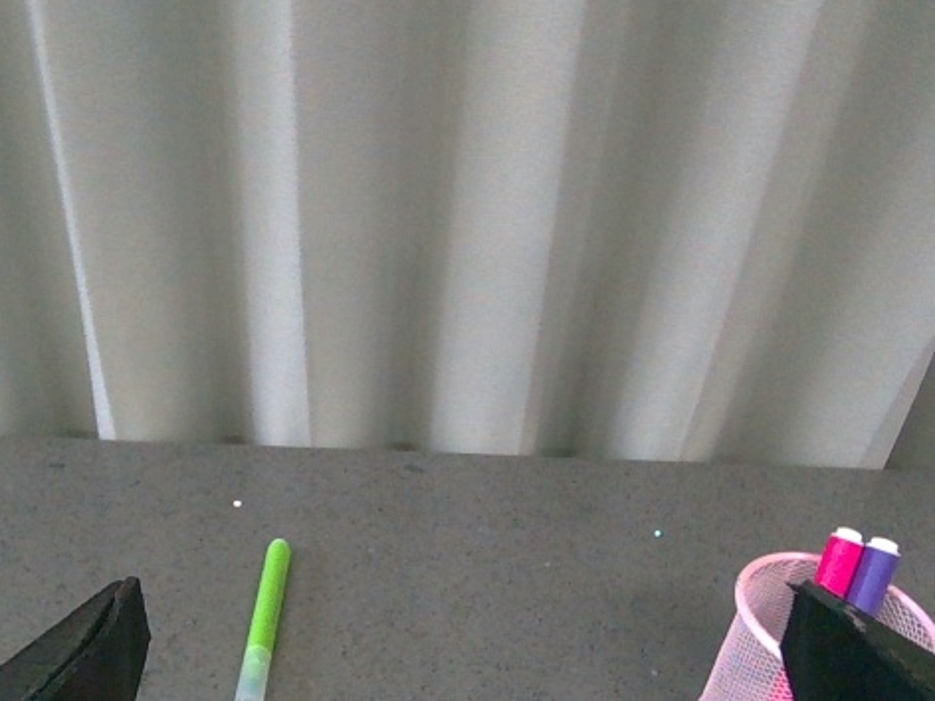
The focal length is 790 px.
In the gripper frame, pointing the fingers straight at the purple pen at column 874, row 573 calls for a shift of 20.7 cm right and 15.2 cm down.
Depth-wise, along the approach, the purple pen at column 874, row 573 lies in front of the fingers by 19.3 cm.
